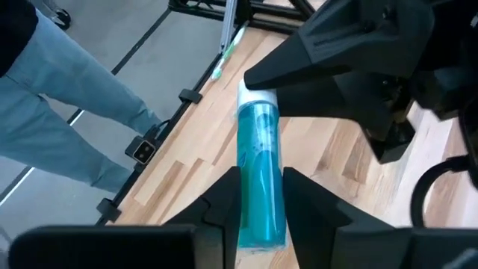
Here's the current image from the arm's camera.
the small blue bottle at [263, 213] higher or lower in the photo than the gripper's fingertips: Lower.
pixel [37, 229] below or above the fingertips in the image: Below.
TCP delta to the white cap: 0.6 cm to the left / 3.0 cm up / 3.0 cm forward.
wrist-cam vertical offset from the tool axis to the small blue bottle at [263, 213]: 0.5 cm down.
